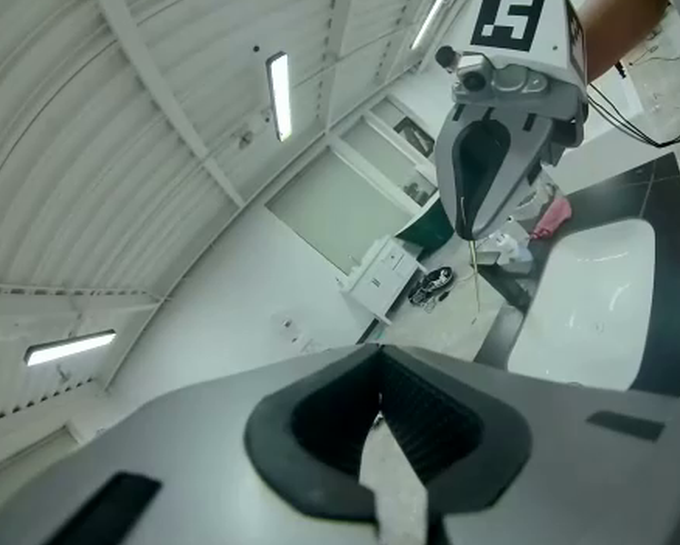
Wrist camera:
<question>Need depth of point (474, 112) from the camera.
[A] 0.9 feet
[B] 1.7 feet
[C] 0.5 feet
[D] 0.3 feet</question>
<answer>C</answer>
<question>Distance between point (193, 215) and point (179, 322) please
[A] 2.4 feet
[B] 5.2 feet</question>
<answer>B</answer>
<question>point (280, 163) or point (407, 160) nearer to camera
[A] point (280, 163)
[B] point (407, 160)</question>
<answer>A</answer>
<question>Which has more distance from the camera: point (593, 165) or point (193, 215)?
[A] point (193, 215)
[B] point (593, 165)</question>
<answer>A</answer>
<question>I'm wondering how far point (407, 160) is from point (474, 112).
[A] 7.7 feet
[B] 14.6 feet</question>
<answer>B</answer>
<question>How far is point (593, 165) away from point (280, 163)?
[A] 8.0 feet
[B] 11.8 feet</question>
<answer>B</answer>
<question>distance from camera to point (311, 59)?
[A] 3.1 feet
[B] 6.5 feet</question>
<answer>B</answer>
